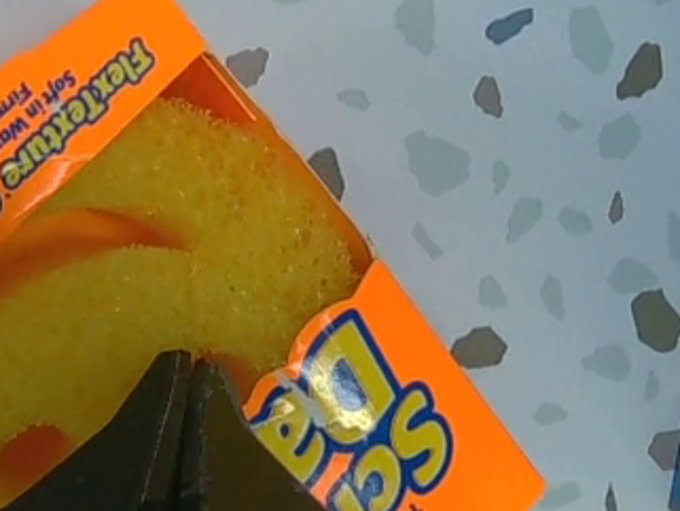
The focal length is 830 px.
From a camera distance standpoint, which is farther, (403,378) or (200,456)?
(403,378)

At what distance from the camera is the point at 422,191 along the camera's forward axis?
21.1 centimetres

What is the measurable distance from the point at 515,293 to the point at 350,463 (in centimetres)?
8.9

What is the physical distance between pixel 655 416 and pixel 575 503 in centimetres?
3.6

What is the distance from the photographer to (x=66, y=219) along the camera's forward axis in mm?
129

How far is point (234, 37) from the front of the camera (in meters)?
0.186

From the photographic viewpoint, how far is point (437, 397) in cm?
16.3

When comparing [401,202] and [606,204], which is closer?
[401,202]

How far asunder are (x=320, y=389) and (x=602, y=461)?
12.4cm

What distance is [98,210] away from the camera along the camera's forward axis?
13.2 centimetres

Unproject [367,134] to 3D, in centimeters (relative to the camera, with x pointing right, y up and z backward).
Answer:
(0.6, 2.9, -20.3)

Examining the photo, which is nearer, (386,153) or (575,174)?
(386,153)

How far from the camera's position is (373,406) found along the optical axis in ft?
0.510

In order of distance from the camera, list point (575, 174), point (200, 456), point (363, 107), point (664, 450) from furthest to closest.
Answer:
point (664, 450)
point (575, 174)
point (363, 107)
point (200, 456)

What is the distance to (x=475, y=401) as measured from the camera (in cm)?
16.8

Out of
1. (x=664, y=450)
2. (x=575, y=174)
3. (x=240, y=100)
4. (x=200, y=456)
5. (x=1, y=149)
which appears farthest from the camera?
(x=664, y=450)

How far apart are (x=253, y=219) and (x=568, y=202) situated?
11.4cm

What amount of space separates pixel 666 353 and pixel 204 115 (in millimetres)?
168

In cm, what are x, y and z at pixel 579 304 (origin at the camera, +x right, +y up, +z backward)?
(6.4, -1.3, -23.5)

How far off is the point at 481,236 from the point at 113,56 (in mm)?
118

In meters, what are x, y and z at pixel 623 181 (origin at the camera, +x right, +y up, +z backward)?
(0.078, 0.021, -0.240)

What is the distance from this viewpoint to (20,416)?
12.8cm

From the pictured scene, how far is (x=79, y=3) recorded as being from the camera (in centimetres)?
16.9
